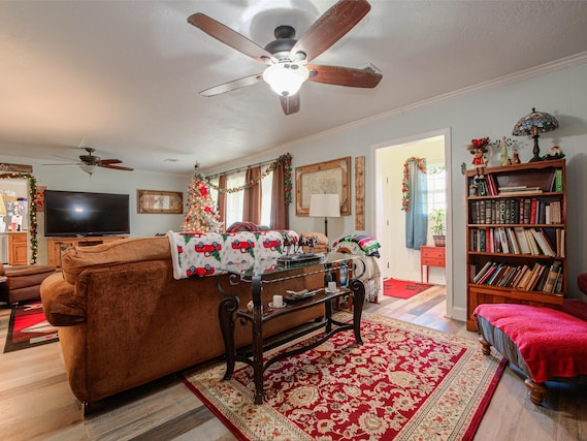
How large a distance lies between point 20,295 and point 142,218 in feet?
12.3

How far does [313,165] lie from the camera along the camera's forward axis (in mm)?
4537

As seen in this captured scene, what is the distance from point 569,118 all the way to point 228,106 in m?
3.39

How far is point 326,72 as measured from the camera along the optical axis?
2.03 meters

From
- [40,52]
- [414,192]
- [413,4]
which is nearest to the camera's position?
[413,4]

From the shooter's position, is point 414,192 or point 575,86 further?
point 414,192

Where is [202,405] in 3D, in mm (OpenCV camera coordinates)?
(-534, 1085, 1627)

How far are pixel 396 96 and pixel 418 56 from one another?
0.79m

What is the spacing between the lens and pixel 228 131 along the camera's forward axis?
430cm

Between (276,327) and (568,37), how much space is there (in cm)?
327

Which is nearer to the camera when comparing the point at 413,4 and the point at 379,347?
the point at 413,4

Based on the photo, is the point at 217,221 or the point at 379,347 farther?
the point at 217,221

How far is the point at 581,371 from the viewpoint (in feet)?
4.94

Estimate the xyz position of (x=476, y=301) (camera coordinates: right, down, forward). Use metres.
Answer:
(1.77, 0.78, 2.70)

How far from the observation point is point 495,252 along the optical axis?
261 centimetres

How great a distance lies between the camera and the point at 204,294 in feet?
6.45

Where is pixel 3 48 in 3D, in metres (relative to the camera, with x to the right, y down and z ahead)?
(-2.25, -1.34, 2.14)

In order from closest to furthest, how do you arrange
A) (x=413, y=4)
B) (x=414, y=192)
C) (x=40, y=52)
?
(x=413, y=4)
(x=40, y=52)
(x=414, y=192)

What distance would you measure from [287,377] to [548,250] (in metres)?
2.39

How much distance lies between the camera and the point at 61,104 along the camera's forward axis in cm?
322

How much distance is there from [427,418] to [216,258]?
1569 mm

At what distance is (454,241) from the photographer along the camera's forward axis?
10.1ft

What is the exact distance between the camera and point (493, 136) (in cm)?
283
